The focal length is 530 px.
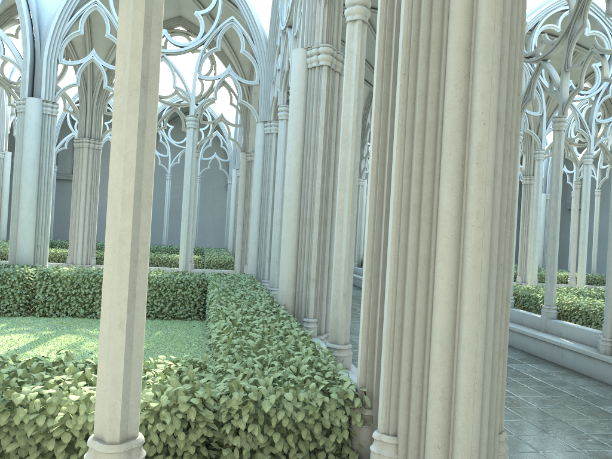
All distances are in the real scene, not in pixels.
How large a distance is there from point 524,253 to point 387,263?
15965 mm

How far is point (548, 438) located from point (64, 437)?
14.2 feet

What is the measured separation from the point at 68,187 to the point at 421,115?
27.0 meters

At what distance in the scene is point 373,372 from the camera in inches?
124

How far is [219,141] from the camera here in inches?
1101

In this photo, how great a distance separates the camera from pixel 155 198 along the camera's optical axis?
1077 inches

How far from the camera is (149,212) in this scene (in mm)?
2529

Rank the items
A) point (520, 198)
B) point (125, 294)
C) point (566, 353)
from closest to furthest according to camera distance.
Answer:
point (125, 294) < point (566, 353) < point (520, 198)

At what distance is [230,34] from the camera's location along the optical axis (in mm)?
14404

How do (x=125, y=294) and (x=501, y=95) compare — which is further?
(x=501, y=95)

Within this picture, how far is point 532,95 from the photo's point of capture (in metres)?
10.0

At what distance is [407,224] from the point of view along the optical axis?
9.00ft

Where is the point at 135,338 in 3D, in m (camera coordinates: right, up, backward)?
(-0.80, -0.52, -2.51)

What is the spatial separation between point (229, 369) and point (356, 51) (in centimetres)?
312

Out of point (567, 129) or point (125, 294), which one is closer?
point (125, 294)

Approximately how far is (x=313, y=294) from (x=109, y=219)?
4015 mm

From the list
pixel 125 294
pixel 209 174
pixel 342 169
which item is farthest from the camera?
pixel 209 174

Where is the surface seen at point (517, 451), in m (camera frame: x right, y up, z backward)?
(1.86, -1.96, -4.67)

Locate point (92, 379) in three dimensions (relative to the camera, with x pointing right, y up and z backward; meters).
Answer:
(-1.21, -0.85, -3.02)

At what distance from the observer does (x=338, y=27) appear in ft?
21.9

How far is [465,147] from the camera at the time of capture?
261 cm

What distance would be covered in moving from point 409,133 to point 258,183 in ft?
27.5

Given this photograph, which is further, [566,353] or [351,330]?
[351,330]
